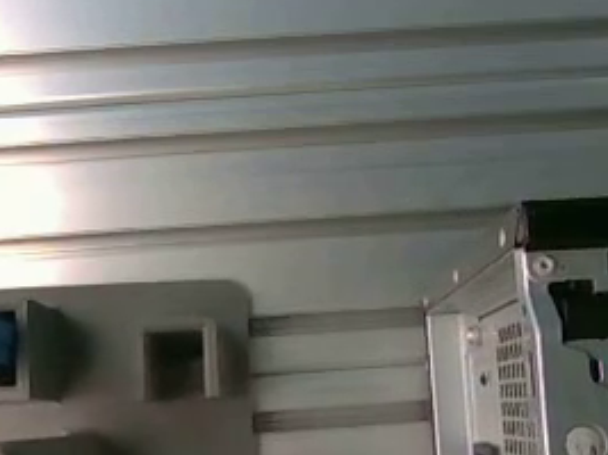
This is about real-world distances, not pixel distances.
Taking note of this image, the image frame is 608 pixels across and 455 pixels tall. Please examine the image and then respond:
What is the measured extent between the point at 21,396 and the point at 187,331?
65 millimetres

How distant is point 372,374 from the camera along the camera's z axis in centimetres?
37.1

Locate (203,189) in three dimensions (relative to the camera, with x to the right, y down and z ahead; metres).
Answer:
(-0.042, -0.015, 0.387)

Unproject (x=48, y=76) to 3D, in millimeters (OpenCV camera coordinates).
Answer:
(-108, -63, 397)

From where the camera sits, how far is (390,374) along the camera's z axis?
0.371 meters

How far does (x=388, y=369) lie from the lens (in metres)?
0.372

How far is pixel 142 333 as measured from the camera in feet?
1.081

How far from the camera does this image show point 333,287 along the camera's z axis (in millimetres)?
378

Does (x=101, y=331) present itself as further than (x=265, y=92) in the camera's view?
No

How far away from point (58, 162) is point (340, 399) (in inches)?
6.12

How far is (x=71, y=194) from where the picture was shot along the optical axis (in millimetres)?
387

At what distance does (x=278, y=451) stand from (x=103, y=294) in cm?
9.7

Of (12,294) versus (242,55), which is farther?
(242,55)

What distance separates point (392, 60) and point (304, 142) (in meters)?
0.052

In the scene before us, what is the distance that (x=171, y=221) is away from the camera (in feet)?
1.261

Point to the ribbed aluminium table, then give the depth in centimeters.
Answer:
(278, 19), 40.1 centimeters

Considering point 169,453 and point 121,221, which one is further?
point 121,221

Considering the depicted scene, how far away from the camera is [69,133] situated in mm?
392
